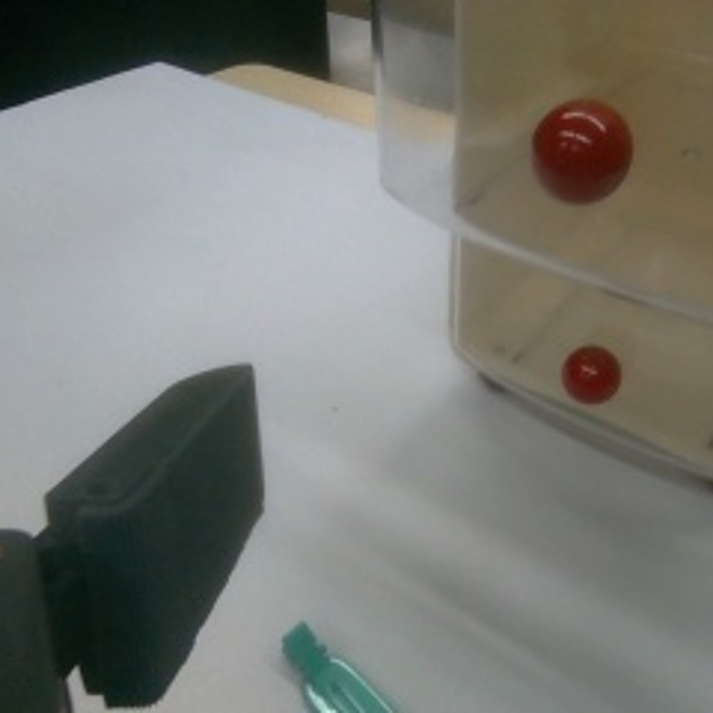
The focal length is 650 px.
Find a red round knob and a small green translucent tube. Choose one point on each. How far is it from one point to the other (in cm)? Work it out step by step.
Red round knob: pixel (583, 141), depth ≈ 10.6 cm
Small green translucent tube: pixel (325, 684), depth ≈ 17.7 cm
Gap across the image ≈ 13.7 cm
Depth gap = 17.7 − 10.6 = 7.1 cm
Distance = √(gap across the image² + depth gap²) = √(13.7² + 7.1²) = 15.4 cm
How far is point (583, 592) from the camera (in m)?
0.202
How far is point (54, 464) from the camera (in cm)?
23.4
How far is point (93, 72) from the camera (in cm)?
95.3
